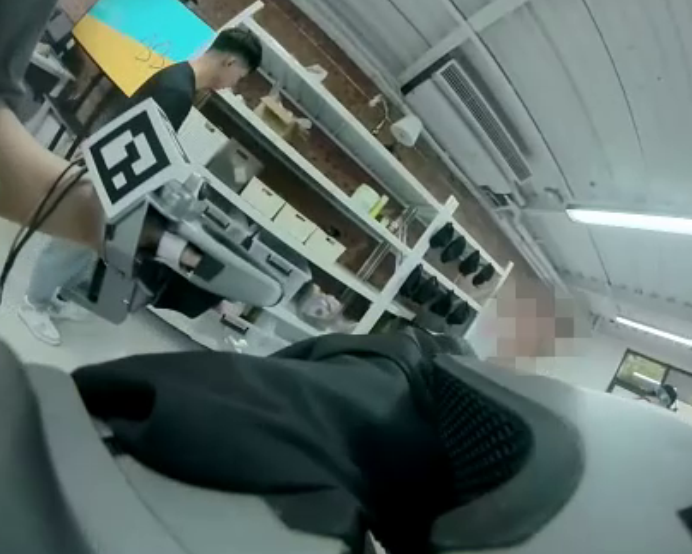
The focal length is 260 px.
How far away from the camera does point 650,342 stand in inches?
107.91

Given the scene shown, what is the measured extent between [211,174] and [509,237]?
324.2cm

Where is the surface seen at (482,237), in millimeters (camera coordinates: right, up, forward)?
(1645, 453, 2845)

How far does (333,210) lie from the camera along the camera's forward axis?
7.640 ft

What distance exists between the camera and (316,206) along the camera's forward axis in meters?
2.29

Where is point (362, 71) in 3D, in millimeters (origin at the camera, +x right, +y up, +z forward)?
(41, 1894, 1995)

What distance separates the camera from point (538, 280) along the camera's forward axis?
11.090 feet

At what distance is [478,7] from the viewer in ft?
3.20

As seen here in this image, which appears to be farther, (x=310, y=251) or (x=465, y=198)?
(x=465, y=198)

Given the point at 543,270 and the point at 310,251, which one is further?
the point at 543,270

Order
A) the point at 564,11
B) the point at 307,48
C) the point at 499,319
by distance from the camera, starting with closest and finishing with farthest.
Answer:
the point at 564,11
the point at 307,48
the point at 499,319

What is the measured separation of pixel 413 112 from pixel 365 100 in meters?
0.48

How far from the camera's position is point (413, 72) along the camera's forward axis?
177.0 centimetres

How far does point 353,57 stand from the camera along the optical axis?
189.4cm

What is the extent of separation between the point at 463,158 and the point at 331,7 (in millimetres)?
2078

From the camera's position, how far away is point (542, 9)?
0.69 meters

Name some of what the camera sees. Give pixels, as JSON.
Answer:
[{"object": "clothing", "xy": [274, 429]}]

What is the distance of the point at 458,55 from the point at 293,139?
1.46 m
